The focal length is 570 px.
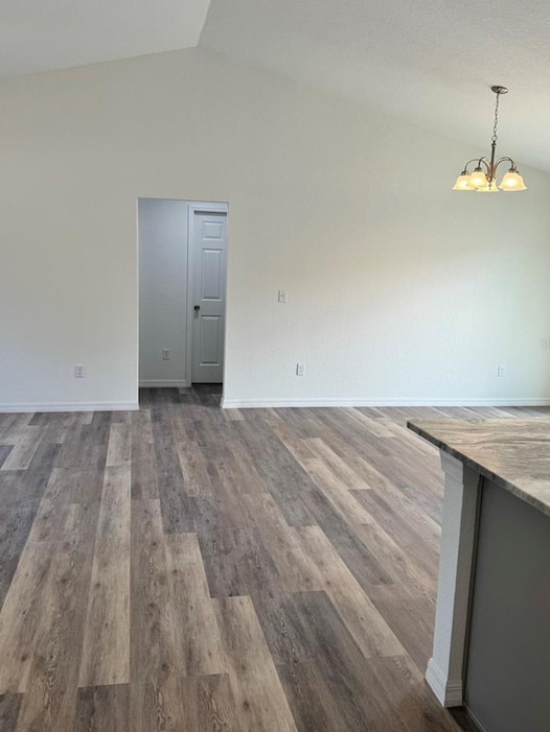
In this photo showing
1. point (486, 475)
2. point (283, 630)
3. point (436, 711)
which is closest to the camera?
point (486, 475)

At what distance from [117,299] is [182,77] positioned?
7.02 ft

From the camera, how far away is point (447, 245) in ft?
19.4

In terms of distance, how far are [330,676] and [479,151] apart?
532cm

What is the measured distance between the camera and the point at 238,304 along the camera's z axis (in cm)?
558

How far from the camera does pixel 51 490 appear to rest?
356cm

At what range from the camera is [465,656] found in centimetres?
193

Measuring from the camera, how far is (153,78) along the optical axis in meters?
5.06

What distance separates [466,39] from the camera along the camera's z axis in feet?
11.7

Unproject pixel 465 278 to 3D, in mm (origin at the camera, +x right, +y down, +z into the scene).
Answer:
(2008, -930, 6010)

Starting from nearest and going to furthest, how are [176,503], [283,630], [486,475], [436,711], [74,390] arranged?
[486,475] → [436,711] → [283,630] → [176,503] → [74,390]

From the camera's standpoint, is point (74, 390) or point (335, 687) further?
point (74, 390)

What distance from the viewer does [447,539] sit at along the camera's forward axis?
1.94 metres

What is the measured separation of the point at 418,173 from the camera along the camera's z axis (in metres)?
5.72

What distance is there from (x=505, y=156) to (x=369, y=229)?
1.57 meters

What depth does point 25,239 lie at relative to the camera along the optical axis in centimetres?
507

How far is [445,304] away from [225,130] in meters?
2.86

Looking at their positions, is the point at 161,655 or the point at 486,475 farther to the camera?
the point at 161,655

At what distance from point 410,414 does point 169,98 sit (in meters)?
3.82

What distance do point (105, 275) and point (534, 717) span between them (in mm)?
4675

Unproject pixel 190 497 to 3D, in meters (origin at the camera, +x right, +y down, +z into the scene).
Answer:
(-0.52, 0.82, 3.55)

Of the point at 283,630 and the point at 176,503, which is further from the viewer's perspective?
the point at 176,503

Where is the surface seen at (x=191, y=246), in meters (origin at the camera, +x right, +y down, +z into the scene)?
(-0.96, -1.38, 6.48)
